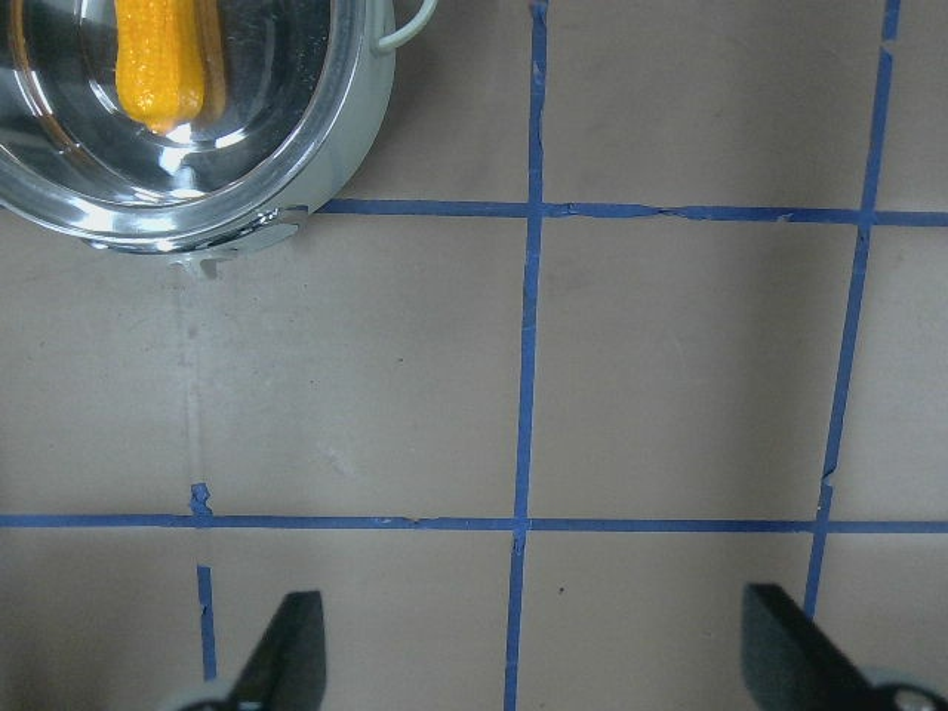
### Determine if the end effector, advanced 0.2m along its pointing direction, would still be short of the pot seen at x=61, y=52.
Yes.

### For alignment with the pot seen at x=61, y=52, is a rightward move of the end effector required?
No.

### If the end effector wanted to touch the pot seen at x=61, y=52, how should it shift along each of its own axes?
Left by 0.259m / up by 0.214m / forward by 0.263m.

